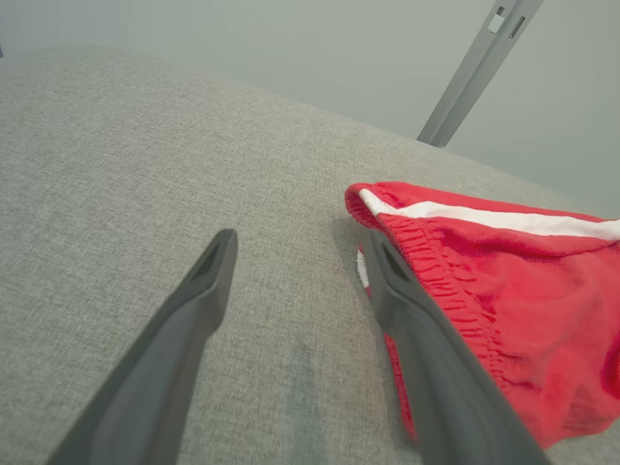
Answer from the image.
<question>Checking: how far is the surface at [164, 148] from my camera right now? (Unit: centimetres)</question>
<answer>The surface at [164, 148] sits about 19.8 cm away.</answer>
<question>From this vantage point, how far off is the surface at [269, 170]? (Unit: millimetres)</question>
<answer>214 mm.</answer>
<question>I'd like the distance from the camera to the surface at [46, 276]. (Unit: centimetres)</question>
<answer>Roughly 12.3 cm from the viewpoint.</answer>
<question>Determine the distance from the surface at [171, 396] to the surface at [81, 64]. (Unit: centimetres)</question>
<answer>Around 29.9 cm.</answer>
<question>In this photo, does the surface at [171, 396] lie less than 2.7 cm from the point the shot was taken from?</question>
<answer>no</answer>
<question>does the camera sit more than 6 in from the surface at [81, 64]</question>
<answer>yes</answer>
